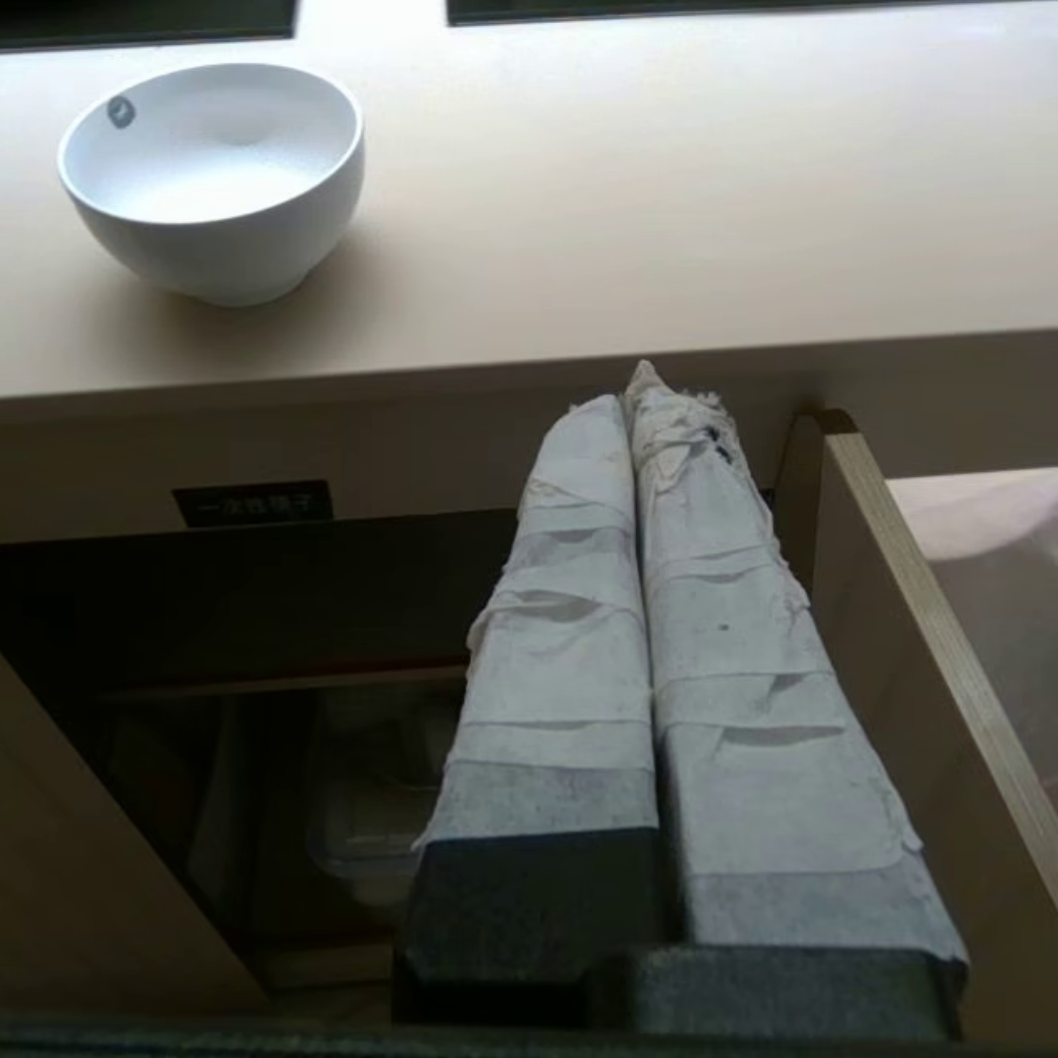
Grasp planning: width of the small glossy white round bowl @ (212, 165) in inches?
Answer: The small glossy white round bowl @ (212, 165) is roughly 4.3in across.
